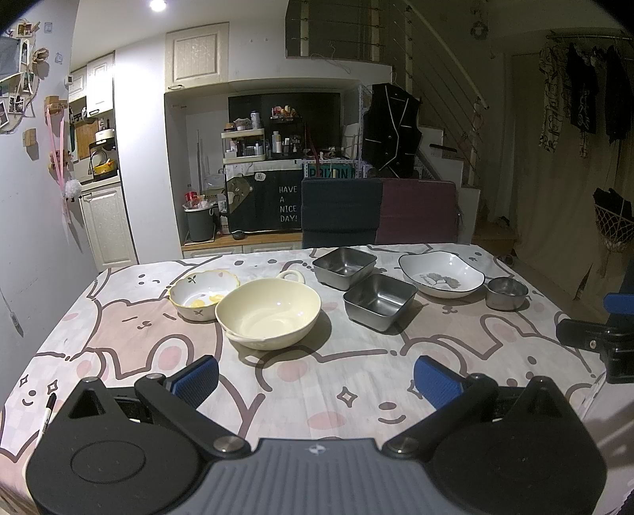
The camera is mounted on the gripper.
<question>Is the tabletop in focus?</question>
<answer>Yes, reasonably sharp</answer>
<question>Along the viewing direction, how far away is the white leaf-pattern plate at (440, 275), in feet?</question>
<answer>about 2.3 feet</answer>
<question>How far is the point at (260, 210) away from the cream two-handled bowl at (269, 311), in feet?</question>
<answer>about 6.1 feet</answer>
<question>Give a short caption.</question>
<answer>Several bowls and metal containers sit on a cartoon-print cloth in a home with a staircase.</answer>
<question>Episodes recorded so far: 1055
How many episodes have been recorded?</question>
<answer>1055 episodes</answer>
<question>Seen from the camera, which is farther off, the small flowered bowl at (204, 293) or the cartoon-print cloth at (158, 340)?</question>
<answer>the small flowered bowl</answer>
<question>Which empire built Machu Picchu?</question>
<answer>The Inca Empire built Machu Picchu.</answer>
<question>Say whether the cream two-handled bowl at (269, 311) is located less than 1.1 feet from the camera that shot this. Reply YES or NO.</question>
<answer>NO</answer>
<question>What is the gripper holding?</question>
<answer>The gripper is open and isn't holding anything.</answer>
